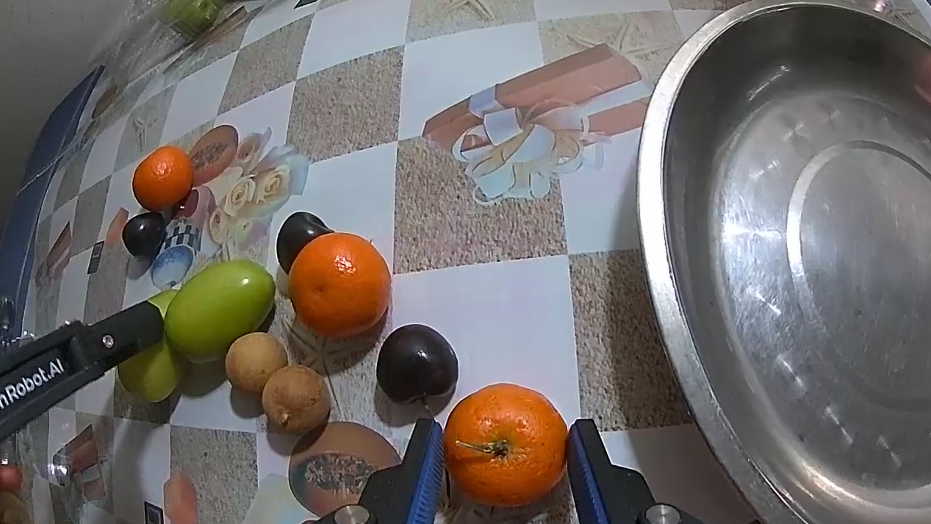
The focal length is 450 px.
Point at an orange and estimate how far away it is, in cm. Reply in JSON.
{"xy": [504, 433], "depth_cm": 11.8}
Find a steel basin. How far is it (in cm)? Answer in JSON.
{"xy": [860, 274], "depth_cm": 13.1}
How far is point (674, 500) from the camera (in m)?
0.131
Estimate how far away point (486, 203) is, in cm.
16.8
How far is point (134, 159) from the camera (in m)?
0.242
